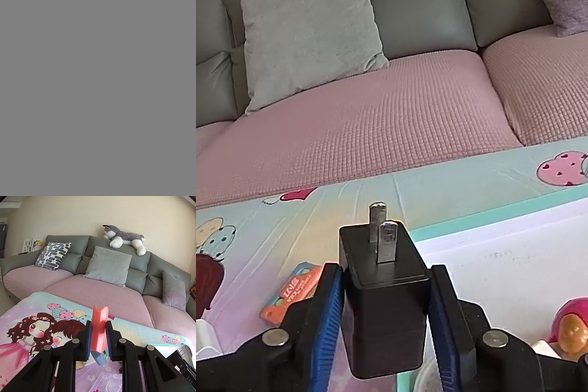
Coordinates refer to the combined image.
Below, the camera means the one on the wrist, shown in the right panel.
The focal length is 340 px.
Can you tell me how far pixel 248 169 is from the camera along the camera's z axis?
1.941 ft

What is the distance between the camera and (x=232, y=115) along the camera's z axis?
1.085 meters

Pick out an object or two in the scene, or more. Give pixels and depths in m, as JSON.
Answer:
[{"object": "black plug", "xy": [383, 309], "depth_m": 0.108}, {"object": "tray", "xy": [542, 214], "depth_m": 0.269}]

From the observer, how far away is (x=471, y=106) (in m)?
0.533

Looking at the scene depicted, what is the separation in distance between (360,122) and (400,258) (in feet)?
1.596

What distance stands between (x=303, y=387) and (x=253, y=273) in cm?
31.3

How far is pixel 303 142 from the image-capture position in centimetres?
58.9

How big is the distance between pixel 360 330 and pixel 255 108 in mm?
874

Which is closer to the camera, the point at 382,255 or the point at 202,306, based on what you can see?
the point at 382,255

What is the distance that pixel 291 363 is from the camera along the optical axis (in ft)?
0.246

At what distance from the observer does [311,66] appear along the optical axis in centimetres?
80.0

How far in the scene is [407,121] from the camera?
1.757ft

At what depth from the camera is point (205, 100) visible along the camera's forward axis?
104.2 cm

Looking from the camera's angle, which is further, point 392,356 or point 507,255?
point 507,255

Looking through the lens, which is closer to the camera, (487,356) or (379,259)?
(487,356)

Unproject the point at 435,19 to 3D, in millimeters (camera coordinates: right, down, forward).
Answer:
(122, -479, 842)

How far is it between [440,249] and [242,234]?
0.872 ft

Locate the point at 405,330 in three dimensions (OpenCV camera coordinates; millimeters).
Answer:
(5, 47, 115)
